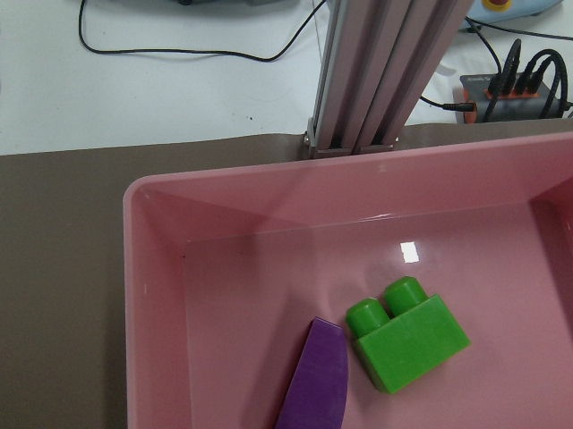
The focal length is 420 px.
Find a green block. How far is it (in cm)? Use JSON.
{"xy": [408, 344], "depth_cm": 26.9}
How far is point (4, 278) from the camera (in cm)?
30.9
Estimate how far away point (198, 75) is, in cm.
49.8
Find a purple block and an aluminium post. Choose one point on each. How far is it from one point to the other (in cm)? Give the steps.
Purple block: at (315, 381), depth ≈ 26.0 cm
Aluminium post: at (384, 71), depth ≈ 24.1 cm
Difference across the image ≈ 19.1 cm
Depth difference = 26.0 − 24.1 = 1.9 cm
Straight-line distance = √(difference across the image² + depth difference²) = √(19.1² + 1.9²) = 19.2 cm
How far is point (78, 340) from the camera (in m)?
0.297
